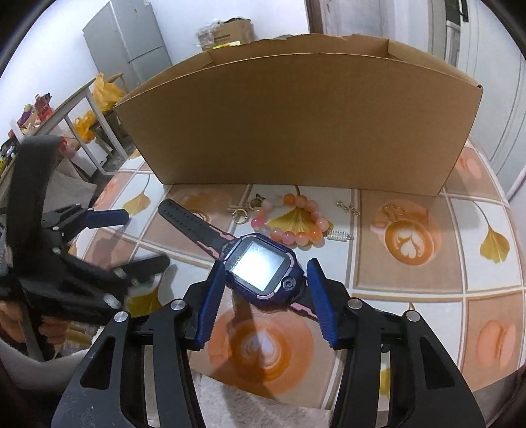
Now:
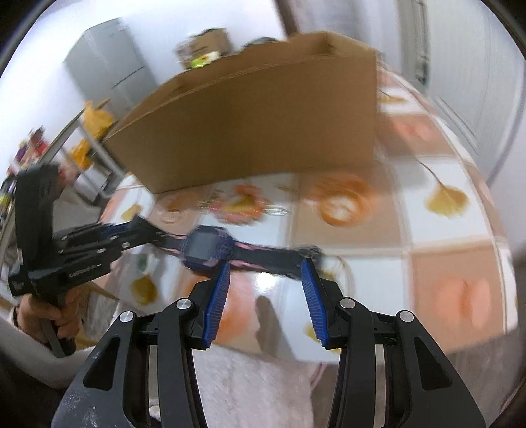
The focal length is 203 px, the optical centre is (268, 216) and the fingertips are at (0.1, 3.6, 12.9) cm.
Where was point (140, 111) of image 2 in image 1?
[160, 80]
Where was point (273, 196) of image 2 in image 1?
[332, 215]
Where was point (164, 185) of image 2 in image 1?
[180, 175]
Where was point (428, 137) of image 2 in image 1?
[477, 175]
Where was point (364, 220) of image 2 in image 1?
[430, 258]
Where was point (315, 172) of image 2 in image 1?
[376, 194]
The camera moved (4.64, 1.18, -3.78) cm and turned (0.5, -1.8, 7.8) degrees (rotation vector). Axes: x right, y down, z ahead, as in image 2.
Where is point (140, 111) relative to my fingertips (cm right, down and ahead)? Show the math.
Match in image 1: (160, 80)
Lens distortion: too large to triangulate
Depth by eye ≈ 20.3 cm
Right of the camera ≈ -16.9 cm
Down from the camera ≈ -14.0 cm
Offset = (right, down, depth) - fingertips = (-16.9, -14.0, 20.3) - (0.1, 3.6, 12.9) = (-17.0, -17.6, 7.4) cm
If I closed now, would that point be between the fingertips? no
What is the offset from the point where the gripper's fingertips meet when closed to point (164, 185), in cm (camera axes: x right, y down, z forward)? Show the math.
Match in image 1: (180, 175)
Lens distortion: too large to triangulate
Depth by eye ≈ 22.0 cm
Right of the camera ≈ -12.5 cm
Down from the camera ≈ -3.8 cm
Offset = (right, down, depth) - fingertips = (-12.5, -3.8, 22.0) - (0.1, 3.6, 12.9) = (-12.6, -7.4, 9.1) cm
If I closed now, would that point be between the fingertips? no
